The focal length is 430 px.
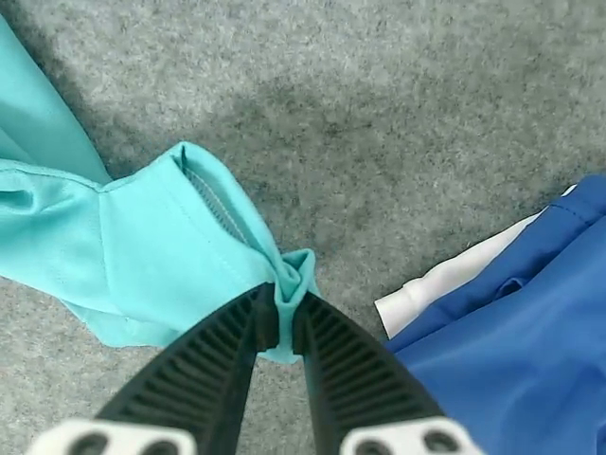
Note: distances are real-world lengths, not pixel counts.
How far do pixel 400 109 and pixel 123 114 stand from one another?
140 mm

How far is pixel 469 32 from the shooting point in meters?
0.213

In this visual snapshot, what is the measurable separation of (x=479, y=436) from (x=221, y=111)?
0.722 feet

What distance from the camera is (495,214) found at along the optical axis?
23.8 centimetres

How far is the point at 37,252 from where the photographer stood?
18.3 cm

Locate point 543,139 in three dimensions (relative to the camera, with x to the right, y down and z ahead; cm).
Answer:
(12.4, -4.7, 23.0)

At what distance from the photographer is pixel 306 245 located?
0.237 metres

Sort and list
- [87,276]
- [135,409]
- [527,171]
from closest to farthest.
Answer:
[135,409] → [87,276] → [527,171]

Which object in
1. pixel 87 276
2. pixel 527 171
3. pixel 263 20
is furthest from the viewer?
pixel 527 171

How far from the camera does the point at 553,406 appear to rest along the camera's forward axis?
235 millimetres

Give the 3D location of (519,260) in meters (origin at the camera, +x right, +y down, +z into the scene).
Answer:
(0.102, 0.016, 0.209)

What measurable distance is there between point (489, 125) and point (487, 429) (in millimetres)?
163

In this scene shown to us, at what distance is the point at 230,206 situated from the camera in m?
0.158

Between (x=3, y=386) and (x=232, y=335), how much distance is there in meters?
0.226

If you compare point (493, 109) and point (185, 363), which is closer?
point (185, 363)

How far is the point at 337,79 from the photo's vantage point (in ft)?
0.707

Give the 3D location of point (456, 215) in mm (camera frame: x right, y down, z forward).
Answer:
(81, -7, 237)

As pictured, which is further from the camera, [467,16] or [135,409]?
[467,16]

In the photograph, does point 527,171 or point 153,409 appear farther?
point 527,171

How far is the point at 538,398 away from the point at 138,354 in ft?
0.746

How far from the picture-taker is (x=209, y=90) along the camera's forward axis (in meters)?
0.214

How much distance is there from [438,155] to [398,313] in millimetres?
88

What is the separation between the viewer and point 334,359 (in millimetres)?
101
